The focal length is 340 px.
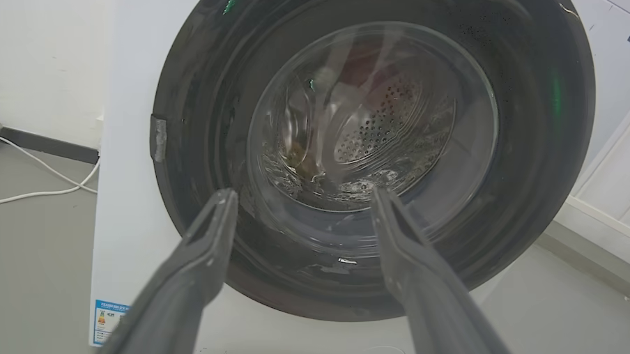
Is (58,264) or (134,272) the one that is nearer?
(134,272)

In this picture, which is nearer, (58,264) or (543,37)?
(543,37)

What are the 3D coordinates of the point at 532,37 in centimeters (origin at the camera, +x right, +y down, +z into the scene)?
(22.3, -14.3, 34.7)

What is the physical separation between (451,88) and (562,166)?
0.168 m

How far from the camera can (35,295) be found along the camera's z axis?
0.633 meters

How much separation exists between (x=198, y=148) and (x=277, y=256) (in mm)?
186

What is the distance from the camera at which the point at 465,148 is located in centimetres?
45.2

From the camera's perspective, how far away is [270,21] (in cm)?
32.9

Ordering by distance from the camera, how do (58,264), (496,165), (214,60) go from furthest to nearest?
(58,264) > (496,165) > (214,60)

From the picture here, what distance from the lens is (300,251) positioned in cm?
48.2

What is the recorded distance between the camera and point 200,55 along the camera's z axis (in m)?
0.328

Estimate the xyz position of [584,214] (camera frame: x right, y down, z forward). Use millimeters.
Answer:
(1361, 189, 1708)

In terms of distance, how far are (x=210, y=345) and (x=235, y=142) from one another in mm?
388

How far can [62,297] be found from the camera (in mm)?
647

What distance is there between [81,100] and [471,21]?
3.506ft

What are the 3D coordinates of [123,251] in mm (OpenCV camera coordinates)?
(-263, 103, 466)

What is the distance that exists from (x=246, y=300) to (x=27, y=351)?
38.1cm

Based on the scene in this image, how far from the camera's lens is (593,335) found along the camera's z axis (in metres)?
1.047

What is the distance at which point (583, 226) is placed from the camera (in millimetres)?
1720

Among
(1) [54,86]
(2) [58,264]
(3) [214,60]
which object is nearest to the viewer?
(3) [214,60]

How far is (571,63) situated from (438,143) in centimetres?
17.0

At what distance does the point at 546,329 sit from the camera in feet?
3.299
